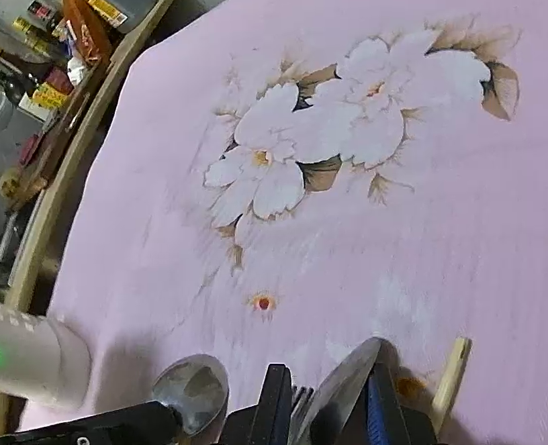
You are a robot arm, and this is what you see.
> What's the spatial distance between the point at (530, 54) and the white cylindrical container @ (37, 363)?
34.2 centimetres.
> Give a pixel on a wooden chopstick, and its distance along the optical axis in cm.
(450, 376), 10.5 centimetres
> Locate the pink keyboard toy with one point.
I don't see any pink keyboard toy in this image.
> The point at (184, 147) to the point at (108, 349), how far?
15.4 centimetres.
